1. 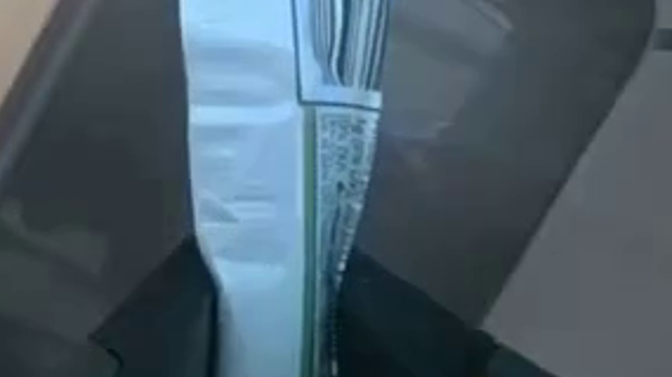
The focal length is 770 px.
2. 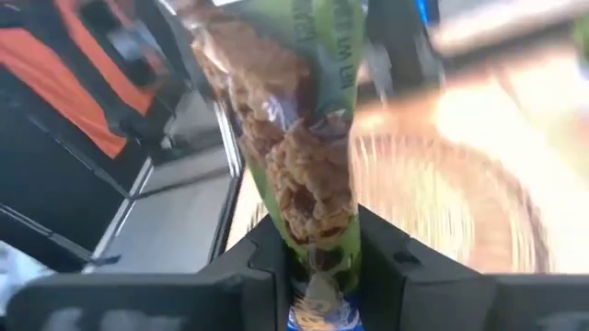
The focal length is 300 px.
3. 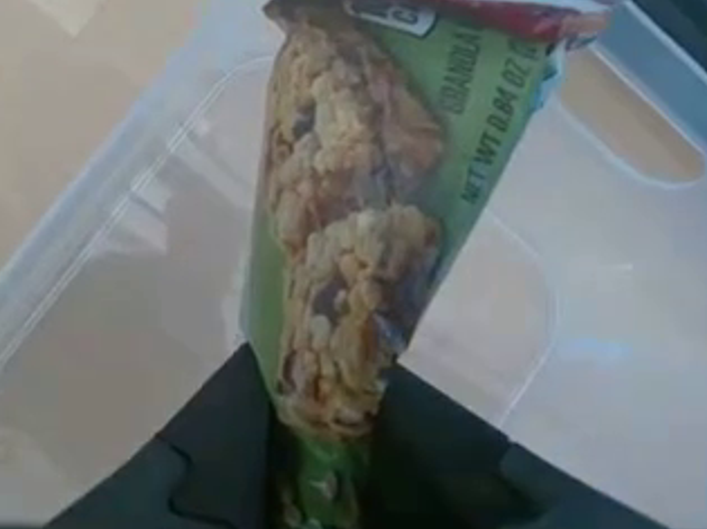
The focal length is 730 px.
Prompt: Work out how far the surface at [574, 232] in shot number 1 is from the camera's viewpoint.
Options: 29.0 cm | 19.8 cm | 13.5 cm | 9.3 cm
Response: 19.8 cm

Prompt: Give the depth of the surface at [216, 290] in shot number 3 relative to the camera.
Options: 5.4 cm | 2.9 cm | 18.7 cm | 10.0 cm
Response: 18.7 cm

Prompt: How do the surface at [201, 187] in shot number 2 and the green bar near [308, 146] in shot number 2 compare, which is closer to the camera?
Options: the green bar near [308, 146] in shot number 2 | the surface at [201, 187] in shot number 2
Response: the green bar near [308, 146] in shot number 2

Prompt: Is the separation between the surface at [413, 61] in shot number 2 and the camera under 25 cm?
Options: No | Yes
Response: No

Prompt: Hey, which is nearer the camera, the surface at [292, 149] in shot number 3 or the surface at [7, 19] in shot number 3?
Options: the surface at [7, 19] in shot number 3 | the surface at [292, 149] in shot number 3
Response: the surface at [292, 149] in shot number 3

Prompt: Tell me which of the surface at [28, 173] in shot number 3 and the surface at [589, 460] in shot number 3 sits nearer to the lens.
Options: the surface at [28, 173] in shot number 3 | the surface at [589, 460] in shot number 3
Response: the surface at [28, 173] in shot number 3

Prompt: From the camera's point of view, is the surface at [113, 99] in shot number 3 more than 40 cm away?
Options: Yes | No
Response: No

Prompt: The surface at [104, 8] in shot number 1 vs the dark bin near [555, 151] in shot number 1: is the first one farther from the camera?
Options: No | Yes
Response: No

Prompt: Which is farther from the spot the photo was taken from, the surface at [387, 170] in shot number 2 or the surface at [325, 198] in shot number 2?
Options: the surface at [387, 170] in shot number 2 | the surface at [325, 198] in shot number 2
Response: the surface at [387, 170] in shot number 2

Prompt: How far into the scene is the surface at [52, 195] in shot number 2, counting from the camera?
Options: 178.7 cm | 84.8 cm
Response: 178.7 cm

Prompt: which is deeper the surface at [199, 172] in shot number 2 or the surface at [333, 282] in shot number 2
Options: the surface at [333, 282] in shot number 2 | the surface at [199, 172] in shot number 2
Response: the surface at [199, 172] in shot number 2

